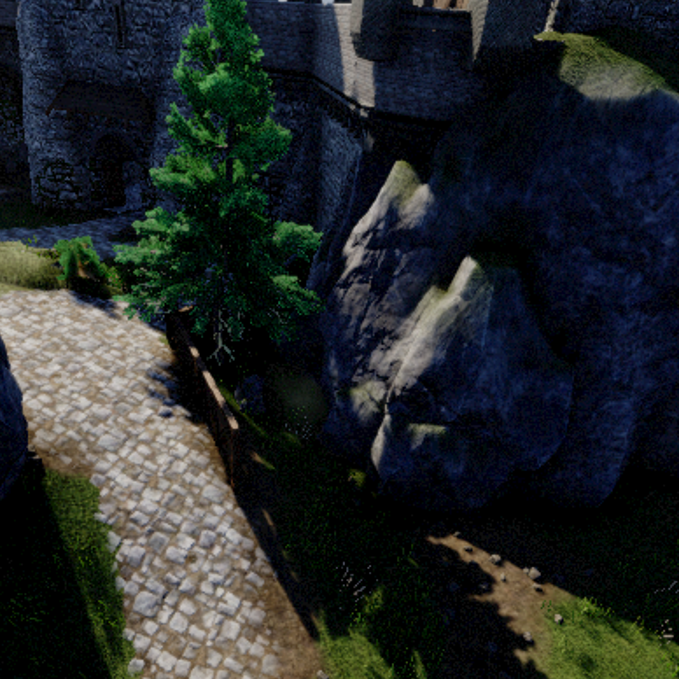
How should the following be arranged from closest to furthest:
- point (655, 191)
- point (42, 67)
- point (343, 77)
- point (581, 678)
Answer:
point (581, 678), point (655, 191), point (343, 77), point (42, 67)

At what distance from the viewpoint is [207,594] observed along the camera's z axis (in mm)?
10880

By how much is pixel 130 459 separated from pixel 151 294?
5317mm

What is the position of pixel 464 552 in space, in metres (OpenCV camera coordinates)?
(3.01, 5.17, 13.33)

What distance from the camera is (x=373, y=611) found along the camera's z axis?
38.5 ft

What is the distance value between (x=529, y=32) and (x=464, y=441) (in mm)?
10128

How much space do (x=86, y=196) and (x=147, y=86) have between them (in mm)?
7450

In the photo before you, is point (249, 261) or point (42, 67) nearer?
point (249, 261)

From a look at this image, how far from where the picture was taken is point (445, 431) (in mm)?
13954

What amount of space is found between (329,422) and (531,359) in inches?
231

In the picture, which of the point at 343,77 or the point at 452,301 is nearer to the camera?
the point at 452,301

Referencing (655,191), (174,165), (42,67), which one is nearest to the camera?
(655,191)

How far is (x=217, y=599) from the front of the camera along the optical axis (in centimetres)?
1084

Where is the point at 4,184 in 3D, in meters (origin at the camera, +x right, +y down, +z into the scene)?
(-21.70, -9.89, 36.07)

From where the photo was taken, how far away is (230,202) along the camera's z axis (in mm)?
13886

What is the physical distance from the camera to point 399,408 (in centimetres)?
1477

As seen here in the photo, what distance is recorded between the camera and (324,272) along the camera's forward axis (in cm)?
1990

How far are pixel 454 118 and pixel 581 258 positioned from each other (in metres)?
5.26

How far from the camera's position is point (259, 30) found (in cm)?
2676

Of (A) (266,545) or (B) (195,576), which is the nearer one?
(B) (195,576)

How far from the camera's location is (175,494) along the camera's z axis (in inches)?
487

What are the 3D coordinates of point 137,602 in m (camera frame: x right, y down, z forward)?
(-4.01, 5.22, 10.52)

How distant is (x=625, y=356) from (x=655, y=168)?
14.6 feet
